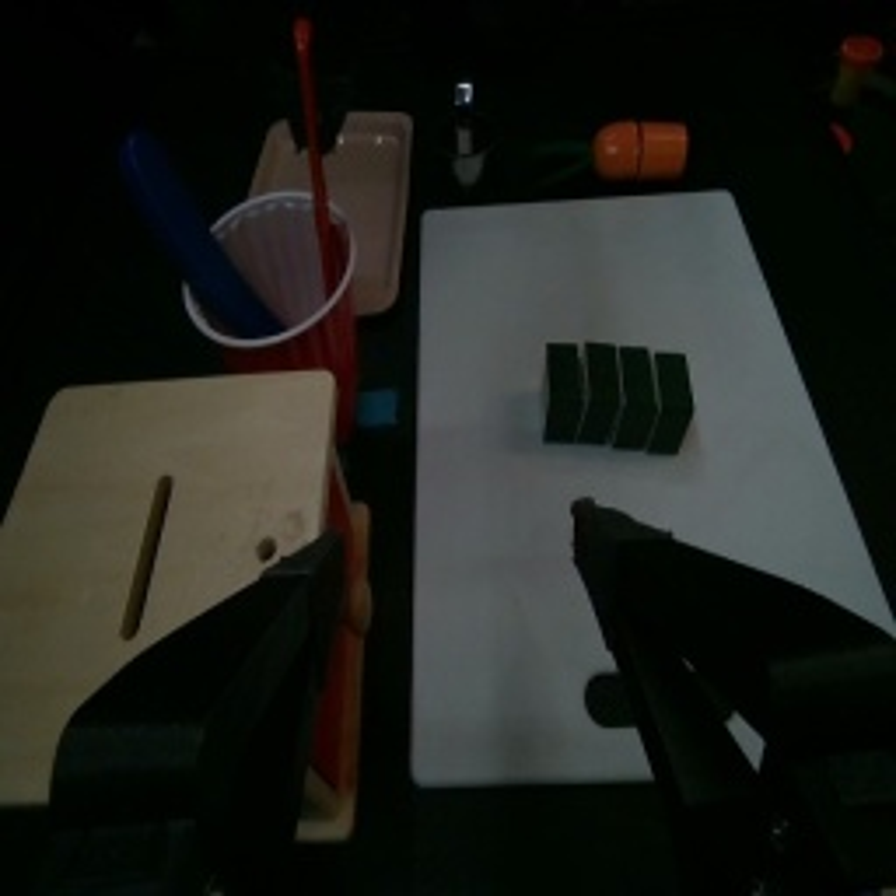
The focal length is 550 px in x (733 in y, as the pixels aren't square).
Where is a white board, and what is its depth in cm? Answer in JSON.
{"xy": [509, 642], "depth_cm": 30.2}
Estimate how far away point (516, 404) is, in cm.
37.0
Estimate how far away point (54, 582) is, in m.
0.222
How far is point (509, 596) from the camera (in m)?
0.313
